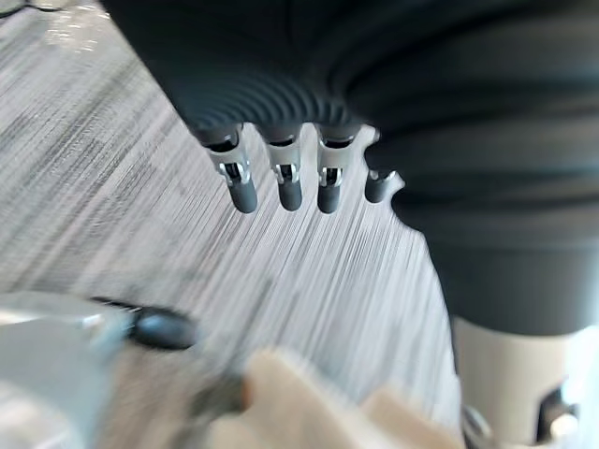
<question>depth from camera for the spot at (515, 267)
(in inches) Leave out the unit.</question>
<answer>2.2</answer>
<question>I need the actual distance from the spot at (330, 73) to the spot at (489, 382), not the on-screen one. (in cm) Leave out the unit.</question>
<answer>8.2</answer>
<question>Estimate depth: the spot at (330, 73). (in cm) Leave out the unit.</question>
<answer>6.3</answer>
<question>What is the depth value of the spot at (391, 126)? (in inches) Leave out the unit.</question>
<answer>2.5</answer>
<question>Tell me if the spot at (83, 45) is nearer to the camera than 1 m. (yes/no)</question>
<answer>Yes</answer>
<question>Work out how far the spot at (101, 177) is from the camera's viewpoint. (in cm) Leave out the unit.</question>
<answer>52.5</answer>
